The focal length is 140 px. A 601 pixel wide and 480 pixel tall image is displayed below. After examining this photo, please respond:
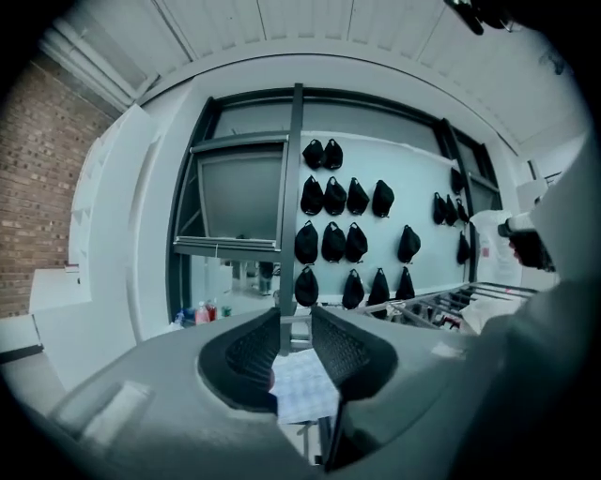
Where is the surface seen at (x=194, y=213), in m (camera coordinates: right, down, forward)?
(-0.912, -0.208, 1.103)

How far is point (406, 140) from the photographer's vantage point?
1078mm

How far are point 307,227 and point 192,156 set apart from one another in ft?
3.79

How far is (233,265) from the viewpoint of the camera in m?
1.11

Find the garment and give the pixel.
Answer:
[303, 382]

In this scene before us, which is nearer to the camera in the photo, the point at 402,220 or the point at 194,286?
the point at 402,220

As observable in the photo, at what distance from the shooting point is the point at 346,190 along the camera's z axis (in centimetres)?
95.8

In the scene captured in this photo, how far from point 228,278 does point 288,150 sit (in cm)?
110.4

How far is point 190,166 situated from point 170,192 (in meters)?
0.28

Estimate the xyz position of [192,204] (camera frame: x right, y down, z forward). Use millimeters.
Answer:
(-913, -276, 1059)

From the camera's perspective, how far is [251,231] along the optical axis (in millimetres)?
1183

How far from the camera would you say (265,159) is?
105.1 cm

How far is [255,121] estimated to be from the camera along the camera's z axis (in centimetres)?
115.3

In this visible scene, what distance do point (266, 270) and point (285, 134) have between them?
40.76 inches

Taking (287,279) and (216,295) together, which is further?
(216,295)

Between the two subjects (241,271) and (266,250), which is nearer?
(266,250)

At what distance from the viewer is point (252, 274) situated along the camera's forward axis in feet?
3.59

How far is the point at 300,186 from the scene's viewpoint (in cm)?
96.5
